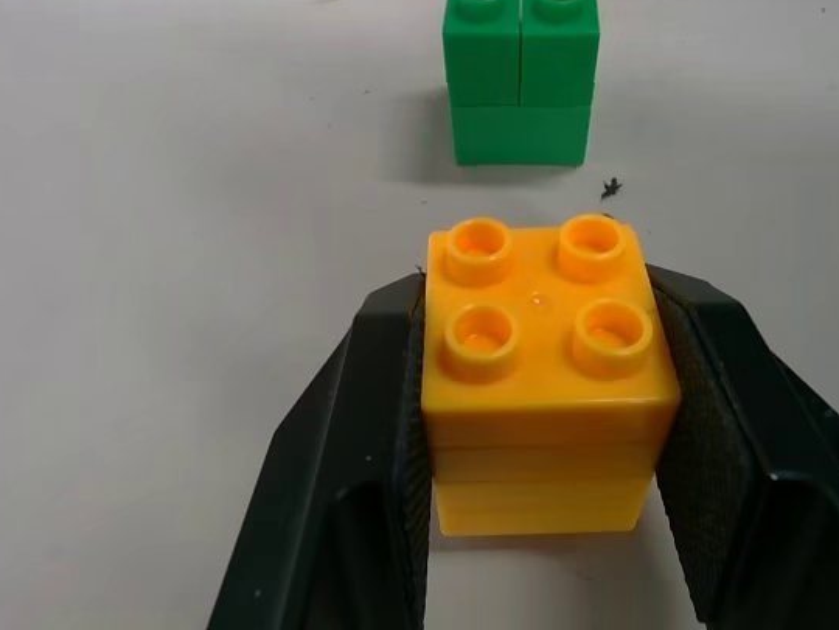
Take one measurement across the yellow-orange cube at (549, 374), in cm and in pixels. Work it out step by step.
Real span ≈ 4.7 cm
Endpoints: (546, 227), (554, 533)
Span in pixels = √((554 − 546)² + (533 − 227)²) = 306 px
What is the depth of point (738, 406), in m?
0.061
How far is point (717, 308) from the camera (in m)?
0.074
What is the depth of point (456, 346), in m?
0.073
